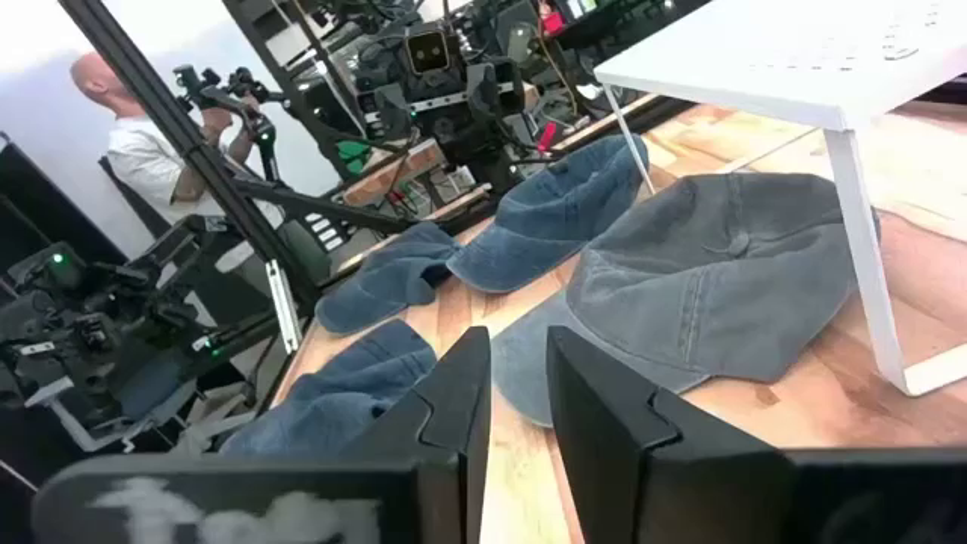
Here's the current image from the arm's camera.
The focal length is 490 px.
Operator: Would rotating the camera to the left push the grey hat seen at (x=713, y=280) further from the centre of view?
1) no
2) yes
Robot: 2) yes
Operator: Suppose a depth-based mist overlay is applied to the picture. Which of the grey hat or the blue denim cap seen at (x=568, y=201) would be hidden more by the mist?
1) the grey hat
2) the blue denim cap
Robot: 2) the blue denim cap
